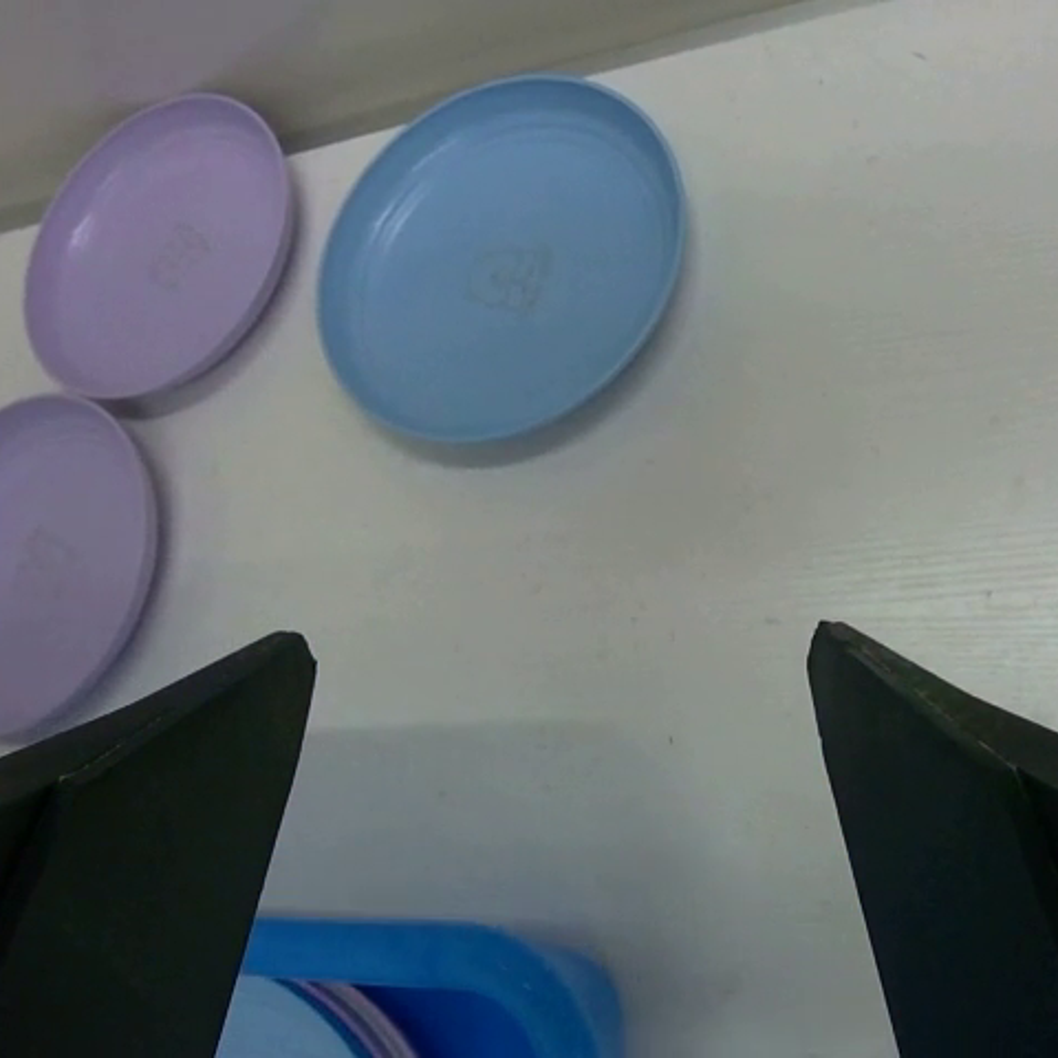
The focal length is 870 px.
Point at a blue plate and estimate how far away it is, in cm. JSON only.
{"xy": [501, 252], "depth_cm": 44.7}
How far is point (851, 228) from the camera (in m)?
0.391
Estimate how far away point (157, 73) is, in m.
0.505
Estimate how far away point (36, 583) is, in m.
0.508
